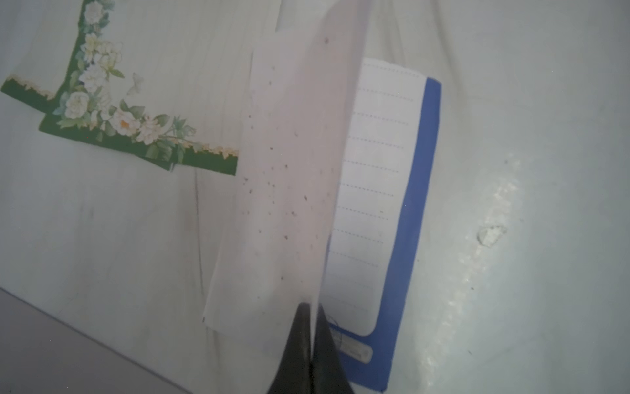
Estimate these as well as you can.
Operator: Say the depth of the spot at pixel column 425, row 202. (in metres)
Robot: Estimated at 0.095 m.
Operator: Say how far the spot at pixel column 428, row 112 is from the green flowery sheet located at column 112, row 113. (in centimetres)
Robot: About 16.2 cm, straight-line.
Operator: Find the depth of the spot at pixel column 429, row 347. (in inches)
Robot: Around 3.6 in.
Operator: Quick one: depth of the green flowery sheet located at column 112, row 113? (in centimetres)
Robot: 12.1 cm from the camera.
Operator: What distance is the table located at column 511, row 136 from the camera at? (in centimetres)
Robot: I'd estimate 9.1 cm.
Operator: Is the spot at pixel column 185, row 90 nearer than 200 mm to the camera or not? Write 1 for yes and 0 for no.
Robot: 1
